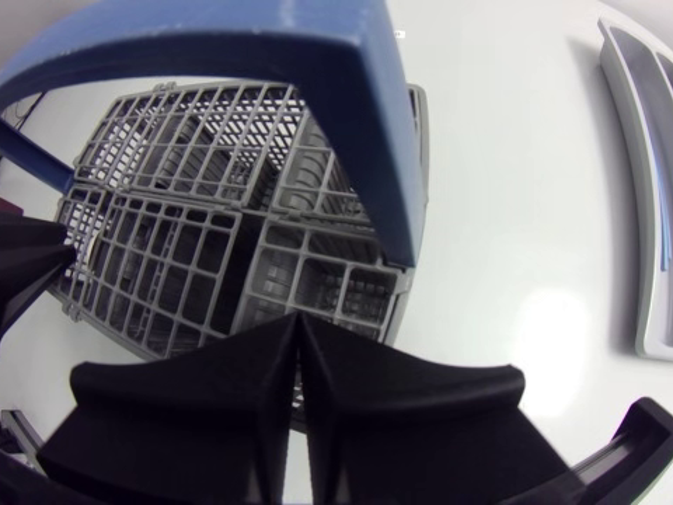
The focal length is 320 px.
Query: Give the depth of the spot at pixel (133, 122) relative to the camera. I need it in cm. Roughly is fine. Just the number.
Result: 17
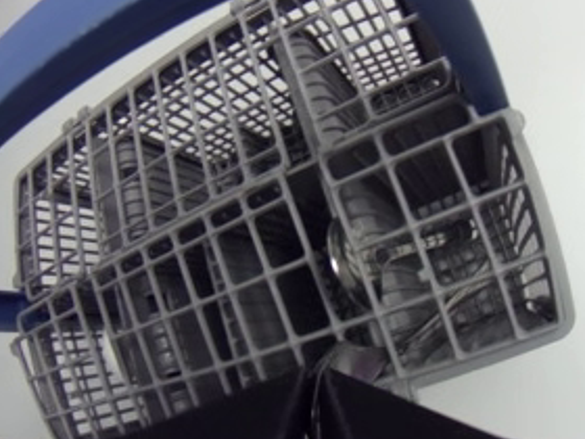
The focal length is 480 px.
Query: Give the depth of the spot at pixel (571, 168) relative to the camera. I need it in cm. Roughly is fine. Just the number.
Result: 34
